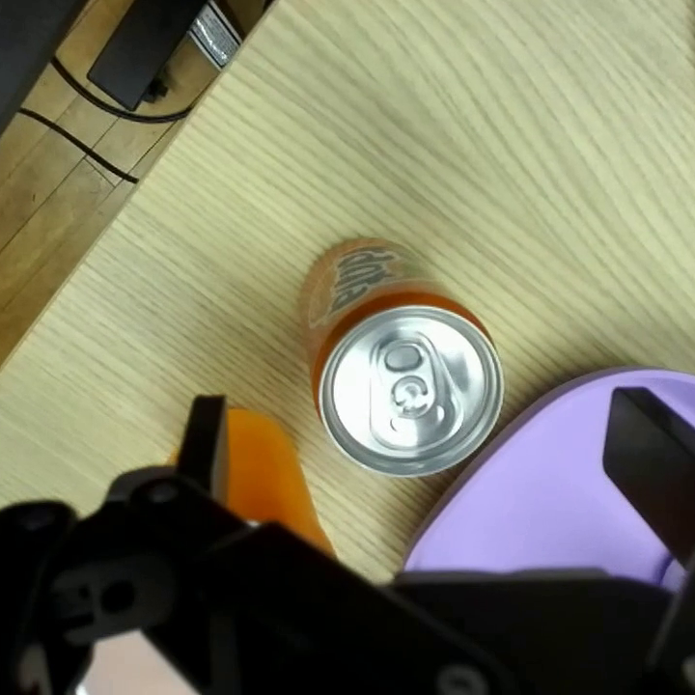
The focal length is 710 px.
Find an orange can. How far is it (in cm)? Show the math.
Position in the image: (405, 368)
Opposite edges: (311, 370), (490, 340)
Size in the image = √((490 - 311)² + (370 - 340)²) = 181 px
Physical size ≈ 5.3 cm
Distance = focal length · physical size / size in the image = 710 · 5.3 / 181 = 20.8 cm
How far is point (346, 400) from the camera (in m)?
0.21
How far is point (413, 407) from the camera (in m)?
0.21
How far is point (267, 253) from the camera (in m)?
0.30
